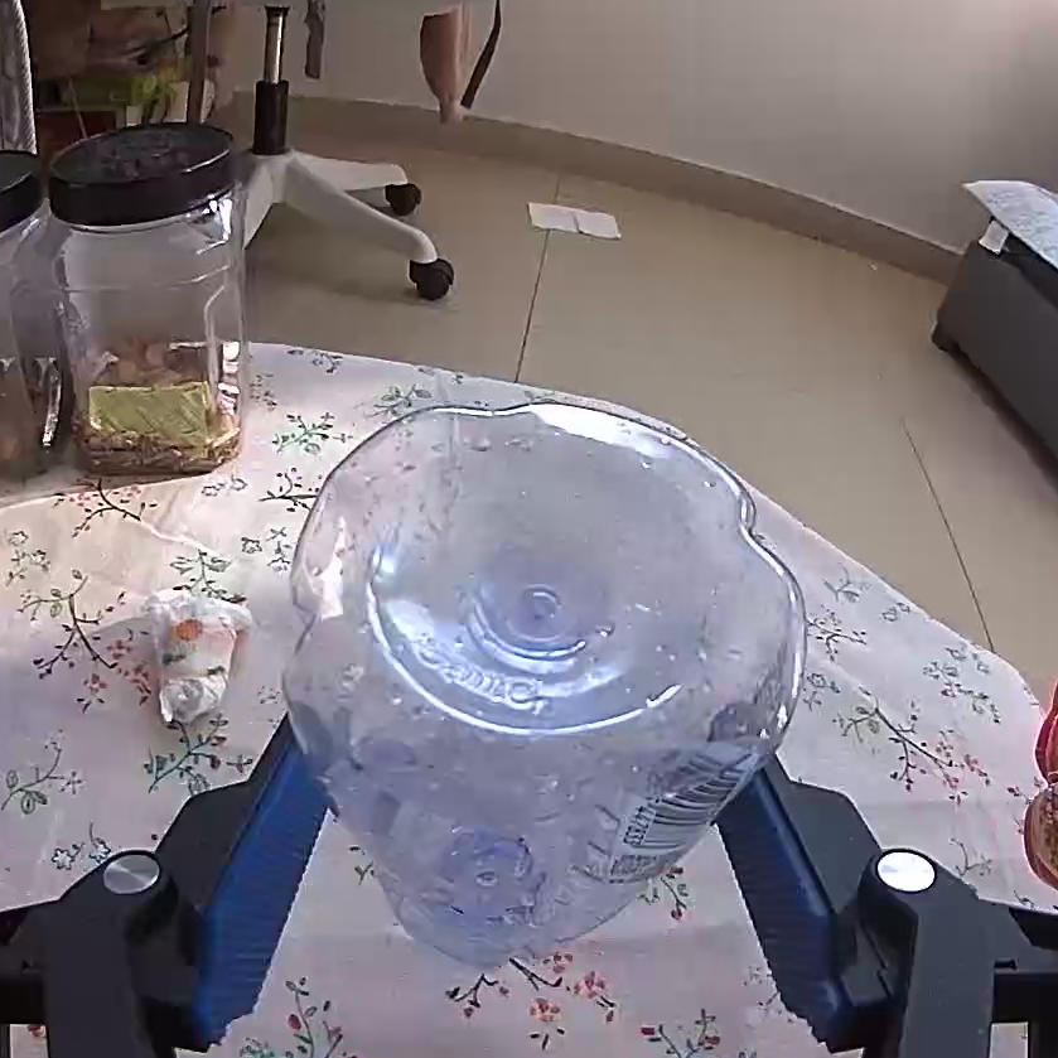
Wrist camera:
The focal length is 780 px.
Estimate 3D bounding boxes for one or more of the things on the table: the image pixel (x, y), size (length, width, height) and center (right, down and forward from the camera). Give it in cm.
small white wrapper: [198, 637], [5.0, 4.1, 2.6], [-13.4, 5.1, 28.4] cm

